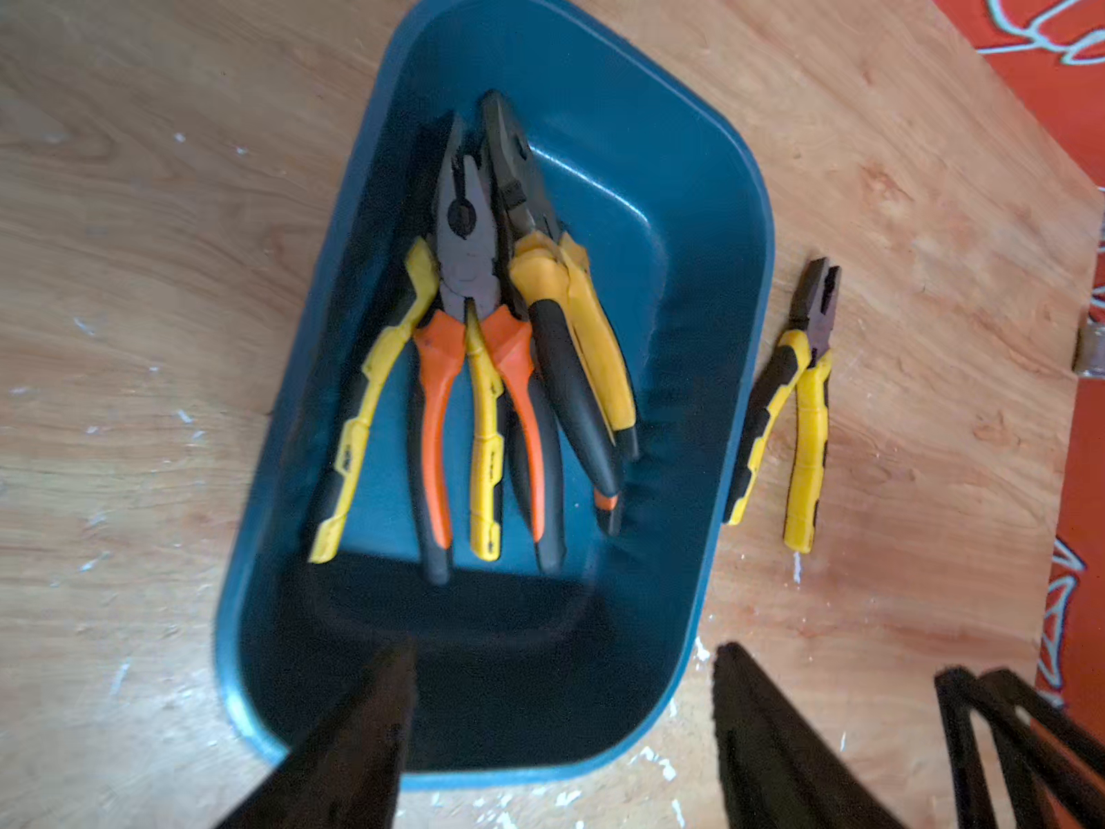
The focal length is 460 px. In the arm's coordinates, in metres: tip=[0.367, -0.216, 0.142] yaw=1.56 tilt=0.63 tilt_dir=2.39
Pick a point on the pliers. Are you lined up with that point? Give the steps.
Pliers: pixel (579, 358)
Going straight down, the gripper lands at: (438, 529)
Gap right in the picture ≈ 0.055 m
Gap up in the picture ≈ 0.068 m
Picture right, in the arm's axes = (cos(yaw), sin(yaw)) = (cos(1.56), sin(1.56)) = (0.011, 1.000)
Picture up, in the arm's axes = (-sin(yaw), cos(yaw)) = (-1.000, 0.011)
Move = gap right · picture right + gap up · picture up = 0.055 · (0.011, 1.000) + 0.068 · (-1.000, 0.011) = (-0.067, 0.056) m
New position = tip + move = (0.367, -0.216) + (-0.067, 0.056) = (0.300, -0.160) m
Distance to move = √((-0.067)² + 0.056²) = 0.087 m
Lined up (within 0.02 m)? 0.087 ≥ 0.02, so no
